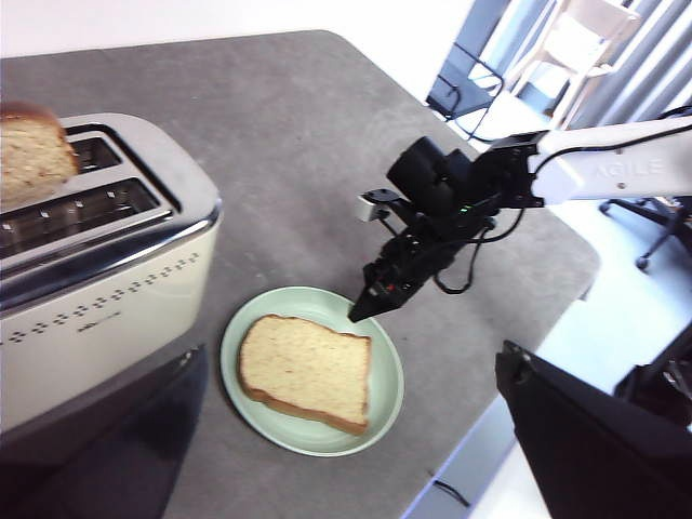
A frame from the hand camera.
Input: Test item: indicate whether the plate at pixel (233, 358) is located left or right of the gripper.
Output: left
Input: In this wrist-cam shot, is the bread at pixel (305, 369) on the left or the right side of the fingers?
Output: left
Input: left/right distance from the fingertips to the toaster at pixel (98, 281)
[cm] Number only. Positive means left.
Output: 17.4
Input: How far from the camera would you say the plate at pixel (233, 358) is? [cm] Number only.
Output: 51.1
